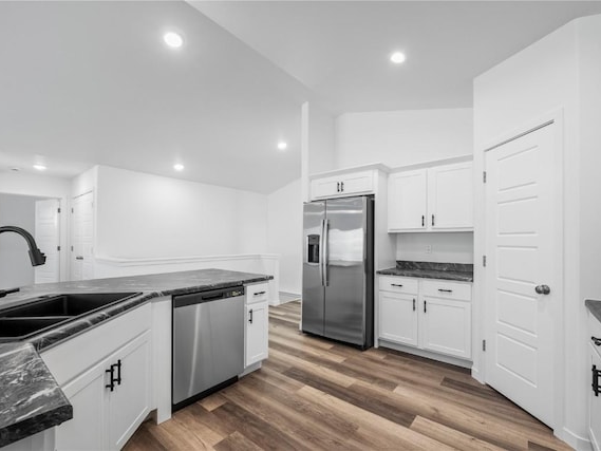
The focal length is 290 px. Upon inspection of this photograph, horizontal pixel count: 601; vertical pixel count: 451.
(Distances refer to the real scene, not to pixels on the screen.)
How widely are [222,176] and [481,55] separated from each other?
492 centimetres

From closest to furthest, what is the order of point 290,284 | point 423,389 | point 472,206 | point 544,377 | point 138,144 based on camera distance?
point 544,377
point 423,389
point 472,206
point 138,144
point 290,284

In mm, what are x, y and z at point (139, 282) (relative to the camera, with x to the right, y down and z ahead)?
(-1243, 444, 2291)

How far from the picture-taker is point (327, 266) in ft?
11.6

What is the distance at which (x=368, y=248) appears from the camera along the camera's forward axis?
131 inches

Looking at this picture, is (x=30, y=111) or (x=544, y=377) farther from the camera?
(x=30, y=111)

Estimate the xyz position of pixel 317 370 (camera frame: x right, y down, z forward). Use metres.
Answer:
(0.17, 1.39, 2.77)

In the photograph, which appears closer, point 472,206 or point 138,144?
point 472,206

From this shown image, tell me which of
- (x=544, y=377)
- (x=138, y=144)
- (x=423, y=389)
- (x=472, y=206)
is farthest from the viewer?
(x=138, y=144)

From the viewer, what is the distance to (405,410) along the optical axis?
209 centimetres

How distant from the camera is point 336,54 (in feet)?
8.48

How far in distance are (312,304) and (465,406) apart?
195 cm

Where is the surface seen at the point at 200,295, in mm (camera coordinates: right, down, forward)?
(-754, 528, 2210)

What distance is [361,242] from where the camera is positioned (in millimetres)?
3286

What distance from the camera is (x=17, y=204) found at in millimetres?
6875

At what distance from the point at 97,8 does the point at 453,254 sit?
4.20 metres

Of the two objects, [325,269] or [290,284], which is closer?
[325,269]

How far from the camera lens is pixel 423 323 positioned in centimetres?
299

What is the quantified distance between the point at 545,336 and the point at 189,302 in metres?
2.51

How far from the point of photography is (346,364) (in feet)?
9.45

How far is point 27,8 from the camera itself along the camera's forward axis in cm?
243

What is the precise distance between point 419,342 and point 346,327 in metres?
0.80

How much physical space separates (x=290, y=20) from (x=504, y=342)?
3060 millimetres
